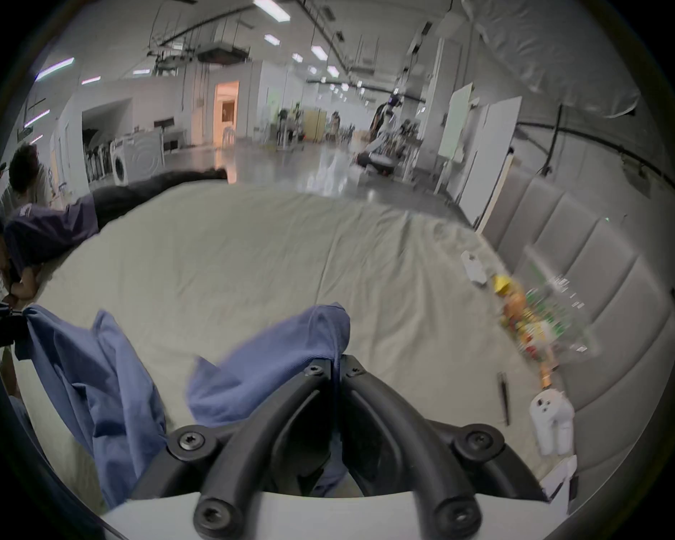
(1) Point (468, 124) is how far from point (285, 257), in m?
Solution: Somewhere around 3.851 metres.
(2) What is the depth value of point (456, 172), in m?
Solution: Roughly 2.905 metres from the viewpoint.
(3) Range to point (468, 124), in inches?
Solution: That's 93.5 inches.
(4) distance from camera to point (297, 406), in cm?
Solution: Estimated at 6.4 centimetres.
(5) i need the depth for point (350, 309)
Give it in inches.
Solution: It's roughly 13.9 inches from the lens.
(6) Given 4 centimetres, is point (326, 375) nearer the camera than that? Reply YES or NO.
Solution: NO
